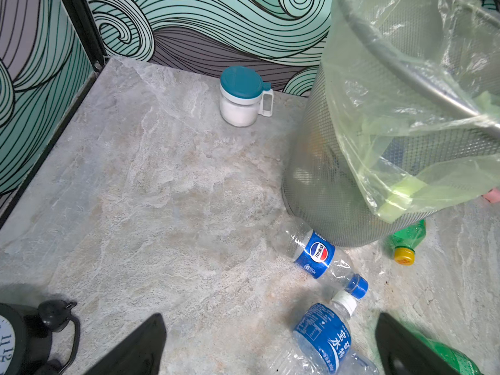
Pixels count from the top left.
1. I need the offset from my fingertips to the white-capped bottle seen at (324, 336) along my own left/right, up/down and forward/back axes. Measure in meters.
It needs 0.067 m to the right, 0.171 m down and 0.103 m forward.
